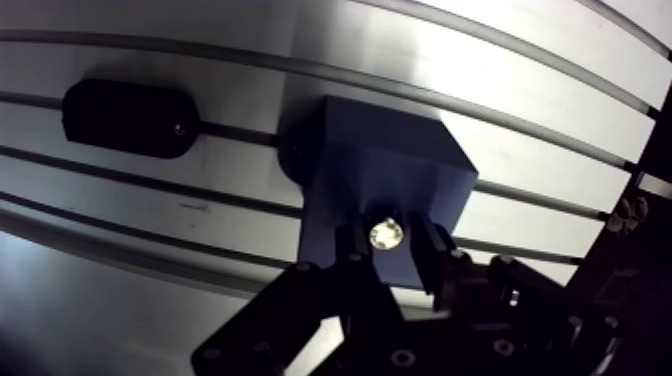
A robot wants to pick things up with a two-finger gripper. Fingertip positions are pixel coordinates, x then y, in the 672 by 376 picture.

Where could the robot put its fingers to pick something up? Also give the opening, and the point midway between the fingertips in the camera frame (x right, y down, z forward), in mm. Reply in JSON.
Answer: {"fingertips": [[128, 158], [131, 67]], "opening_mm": 65, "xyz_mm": [-126, -50, 226]}

